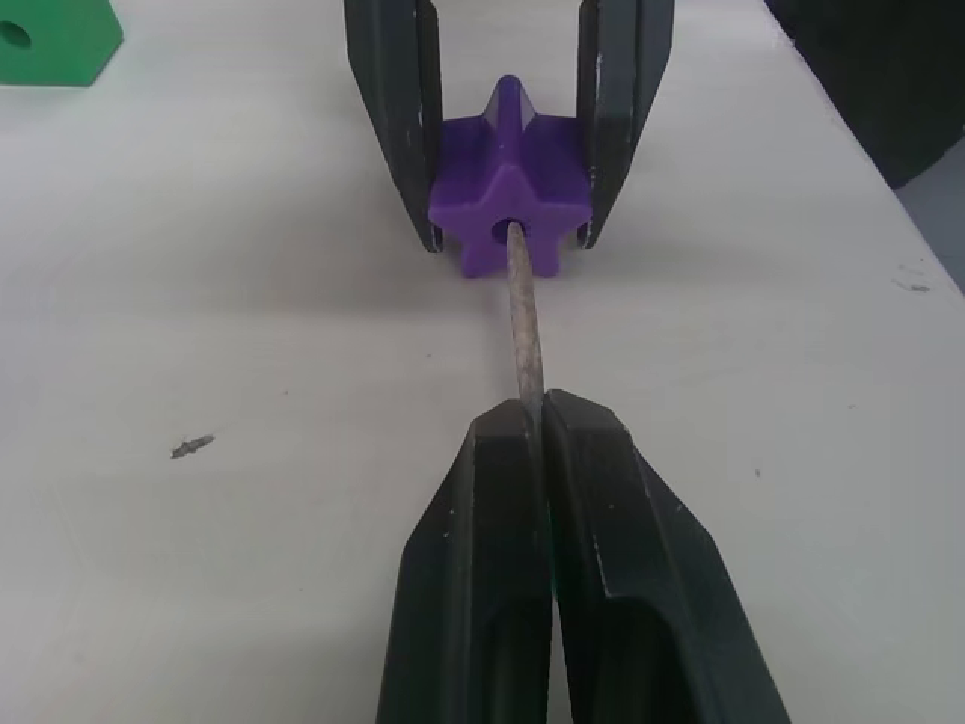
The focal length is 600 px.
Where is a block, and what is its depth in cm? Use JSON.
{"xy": [510, 180], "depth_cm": 10.6}
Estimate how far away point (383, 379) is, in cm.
11.4
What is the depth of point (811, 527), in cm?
9.9
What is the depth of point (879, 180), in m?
0.154
